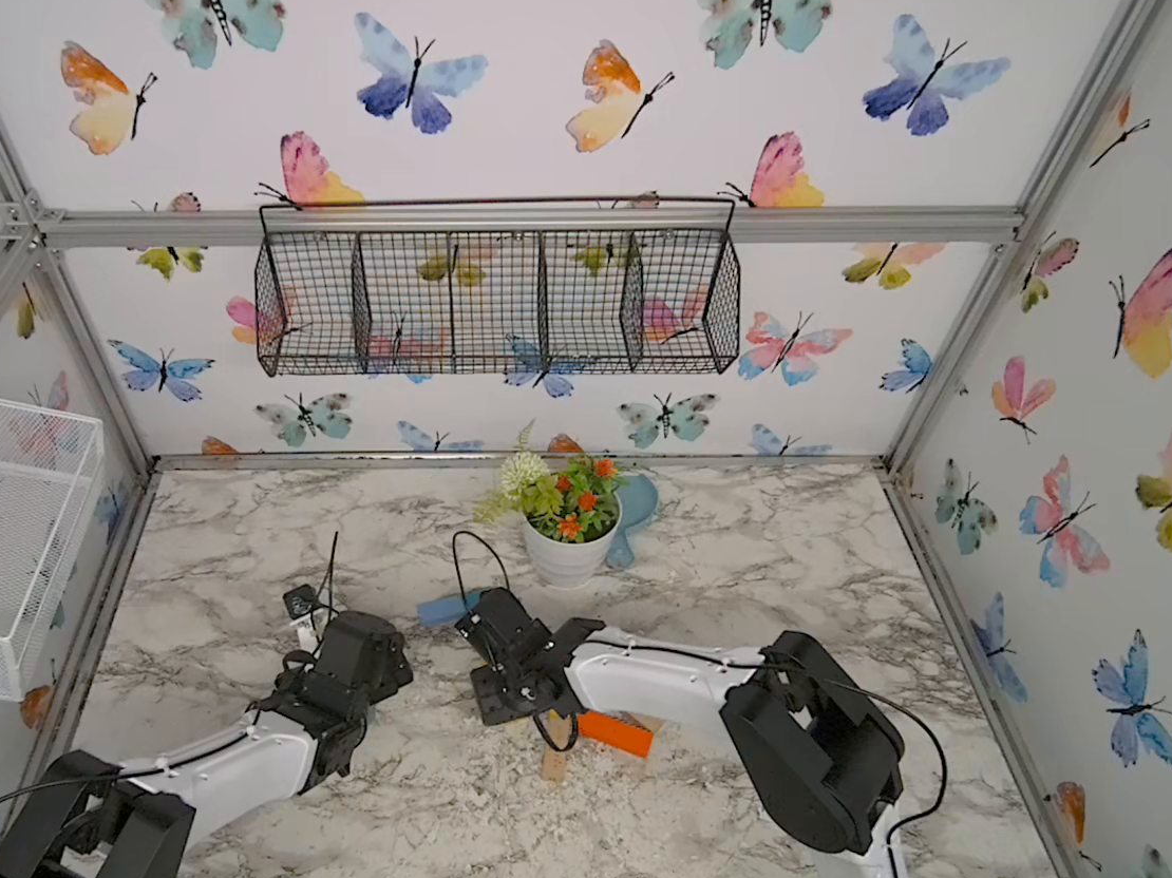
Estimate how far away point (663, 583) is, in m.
1.09
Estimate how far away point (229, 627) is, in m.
1.05
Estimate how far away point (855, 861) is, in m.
0.56
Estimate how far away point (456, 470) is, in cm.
124.9
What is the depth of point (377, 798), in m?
0.90
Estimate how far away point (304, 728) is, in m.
0.65
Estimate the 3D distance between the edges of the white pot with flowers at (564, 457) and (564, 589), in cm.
19.5
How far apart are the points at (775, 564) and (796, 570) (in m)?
0.03
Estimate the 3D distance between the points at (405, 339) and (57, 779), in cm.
79.9
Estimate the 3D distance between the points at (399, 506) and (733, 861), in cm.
65.0
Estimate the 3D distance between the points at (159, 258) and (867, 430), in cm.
104.9
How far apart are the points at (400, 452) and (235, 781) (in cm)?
79.0
